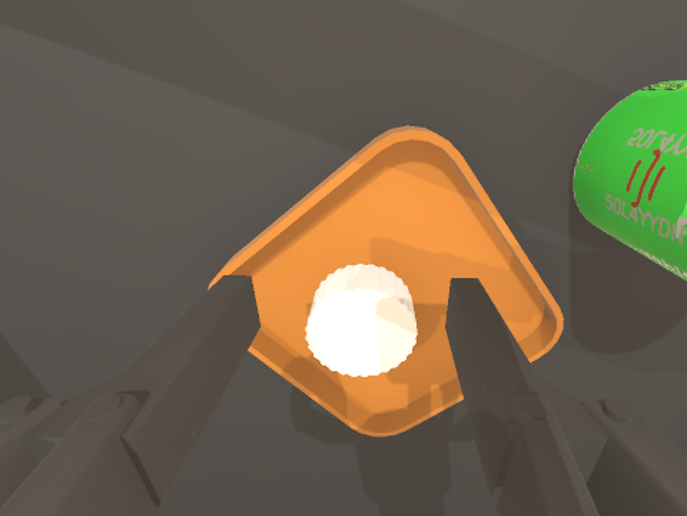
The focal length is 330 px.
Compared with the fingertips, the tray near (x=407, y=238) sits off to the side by 1 inch right.
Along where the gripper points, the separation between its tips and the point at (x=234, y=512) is 3 inches.
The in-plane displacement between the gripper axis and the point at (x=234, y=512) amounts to 5 inches left and 11 inches down.
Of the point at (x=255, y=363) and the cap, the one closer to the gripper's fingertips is the cap.
